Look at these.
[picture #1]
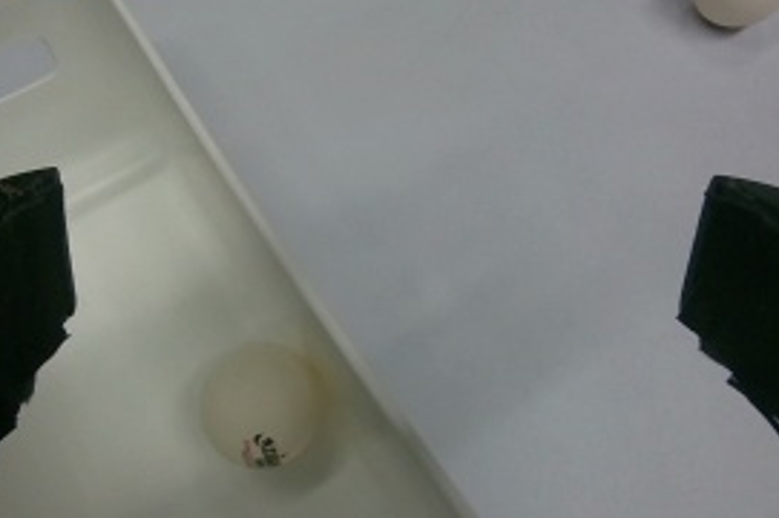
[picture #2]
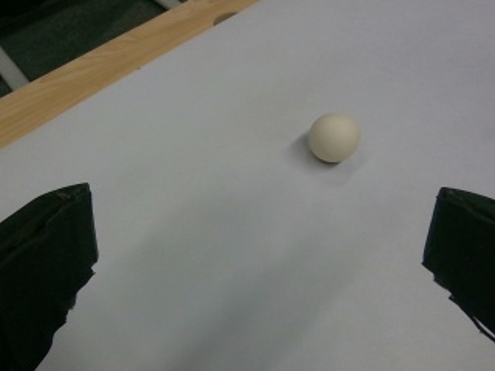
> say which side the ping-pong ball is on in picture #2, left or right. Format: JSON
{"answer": "right"}
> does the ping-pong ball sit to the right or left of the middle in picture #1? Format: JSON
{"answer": "left"}
